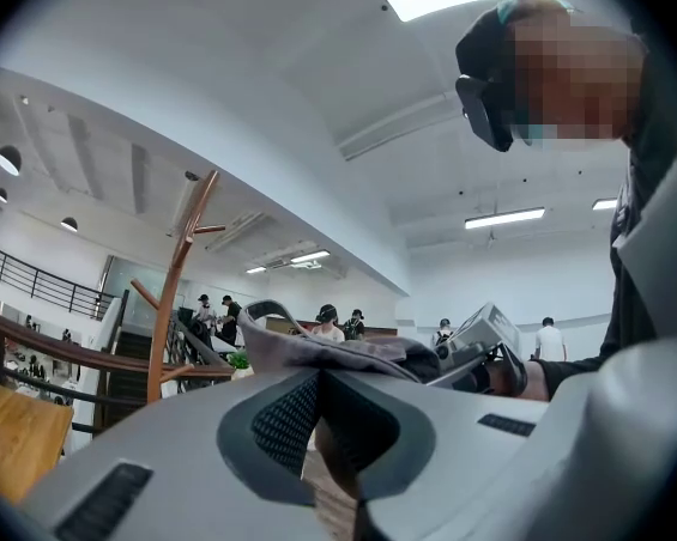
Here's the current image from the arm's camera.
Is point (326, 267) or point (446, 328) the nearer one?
Point (446, 328).
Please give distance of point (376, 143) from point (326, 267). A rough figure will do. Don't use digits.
Three hundred eight centimetres.
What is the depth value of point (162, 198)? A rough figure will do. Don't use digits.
Two hundred ninety-seven centimetres.
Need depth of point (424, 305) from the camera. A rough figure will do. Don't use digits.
Three hundred fifty centimetres.
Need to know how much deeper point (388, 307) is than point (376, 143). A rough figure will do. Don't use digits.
Two hundred twenty-one centimetres.
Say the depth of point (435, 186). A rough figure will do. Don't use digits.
Two hundred forty-four centimetres.
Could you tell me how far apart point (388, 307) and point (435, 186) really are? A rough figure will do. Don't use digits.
Two hundred sixty-five centimetres.
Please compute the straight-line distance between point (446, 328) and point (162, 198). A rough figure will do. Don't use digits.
Six hundred sixty-three centimetres.
